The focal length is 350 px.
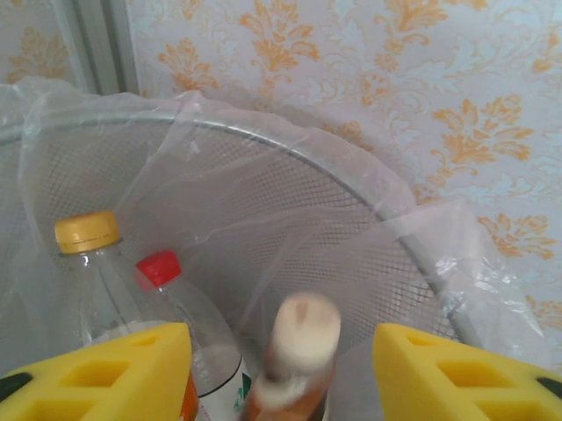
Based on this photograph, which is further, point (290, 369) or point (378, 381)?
point (290, 369)

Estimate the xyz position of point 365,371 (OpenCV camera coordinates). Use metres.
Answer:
(0.047, 0.084, 0.180)

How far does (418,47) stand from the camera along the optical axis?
0.638 feet

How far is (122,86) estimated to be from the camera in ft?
1.017

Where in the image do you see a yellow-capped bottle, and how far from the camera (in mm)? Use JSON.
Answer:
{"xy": [87, 232], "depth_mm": 188}

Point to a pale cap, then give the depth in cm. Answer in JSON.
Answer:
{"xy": [294, 352], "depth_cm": 13.0}

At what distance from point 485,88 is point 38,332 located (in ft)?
0.983

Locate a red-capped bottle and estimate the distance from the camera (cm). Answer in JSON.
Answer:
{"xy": [157, 267], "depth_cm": 24.7}

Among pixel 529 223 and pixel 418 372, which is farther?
pixel 529 223

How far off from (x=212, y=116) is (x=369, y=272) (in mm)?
114

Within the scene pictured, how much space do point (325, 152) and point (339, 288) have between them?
7.9 cm

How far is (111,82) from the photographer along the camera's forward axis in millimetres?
300

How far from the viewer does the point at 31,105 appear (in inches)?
5.92

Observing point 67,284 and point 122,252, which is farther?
point 122,252

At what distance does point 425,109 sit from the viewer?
21.7 centimetres

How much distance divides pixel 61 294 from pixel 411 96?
0.800 feet

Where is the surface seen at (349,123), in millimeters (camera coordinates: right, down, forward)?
(53, -64, 251)

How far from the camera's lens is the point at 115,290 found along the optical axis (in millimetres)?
210

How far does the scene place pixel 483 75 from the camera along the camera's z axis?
189 mm

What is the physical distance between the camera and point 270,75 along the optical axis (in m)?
0.253
